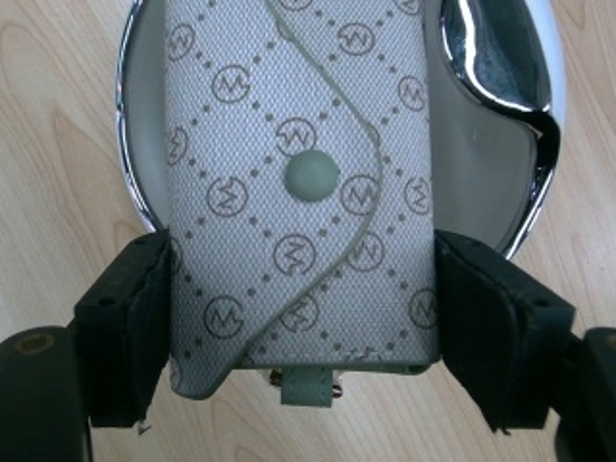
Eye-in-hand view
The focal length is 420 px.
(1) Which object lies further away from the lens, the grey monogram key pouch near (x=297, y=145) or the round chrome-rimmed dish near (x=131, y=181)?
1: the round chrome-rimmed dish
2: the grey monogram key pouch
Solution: 1
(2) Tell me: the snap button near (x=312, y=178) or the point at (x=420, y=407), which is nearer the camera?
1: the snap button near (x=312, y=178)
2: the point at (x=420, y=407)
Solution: 1
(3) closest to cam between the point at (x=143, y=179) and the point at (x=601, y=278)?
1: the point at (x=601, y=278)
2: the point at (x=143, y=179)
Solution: 2
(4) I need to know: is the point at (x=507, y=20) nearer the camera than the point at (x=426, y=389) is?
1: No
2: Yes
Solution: 2
